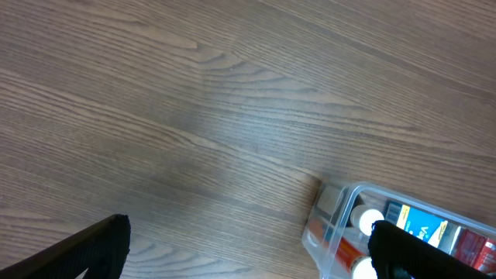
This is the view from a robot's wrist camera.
How far does the hand have to reach forward to get level with the white cap seen at (364, 216)?
A) 25.9 cm
B) 13.5 cm
B)
What 3D move, in the hand's own frame, puts the fingertips on the container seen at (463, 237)?
A) 30.9 cm left / 21.1 cm up / 19.0 cm forward
B) 30.9 cm right / 21.1 cm up / 19.0 cm forward
C) 30.9 cm right / 21.1 cm down / 19.0 cm forward
D) 30.9 cm left / 21.1 cm down / 19.0 cm forward
C)
Estimate how far the white cap seen at (364, 216) sits to the left or right of the gripper tips.
A) 12.4 cm right
B) 12.4 cm left
A)
